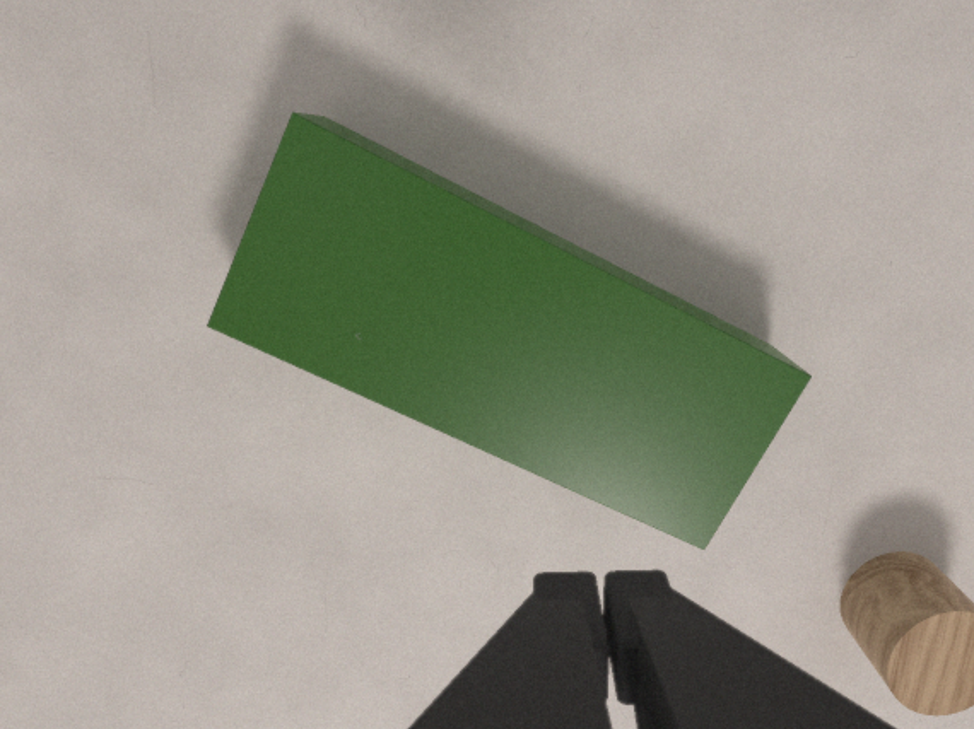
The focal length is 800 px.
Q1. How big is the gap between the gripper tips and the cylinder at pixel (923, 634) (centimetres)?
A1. 14.8 cm

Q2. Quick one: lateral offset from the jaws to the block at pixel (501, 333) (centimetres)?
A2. left: 1.4 cm

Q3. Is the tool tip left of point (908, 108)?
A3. yes

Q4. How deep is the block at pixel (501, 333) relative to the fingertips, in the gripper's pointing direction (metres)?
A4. 0.088 m

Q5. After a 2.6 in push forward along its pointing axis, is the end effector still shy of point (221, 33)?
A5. yes

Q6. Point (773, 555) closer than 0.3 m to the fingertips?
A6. yes

